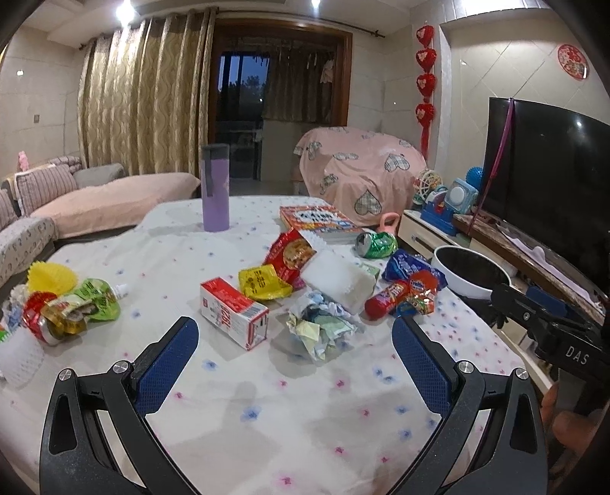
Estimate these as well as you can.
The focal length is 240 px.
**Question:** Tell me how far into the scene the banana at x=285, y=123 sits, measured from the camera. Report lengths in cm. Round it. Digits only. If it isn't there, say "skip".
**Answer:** skip

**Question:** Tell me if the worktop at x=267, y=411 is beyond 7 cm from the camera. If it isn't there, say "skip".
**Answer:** Yep

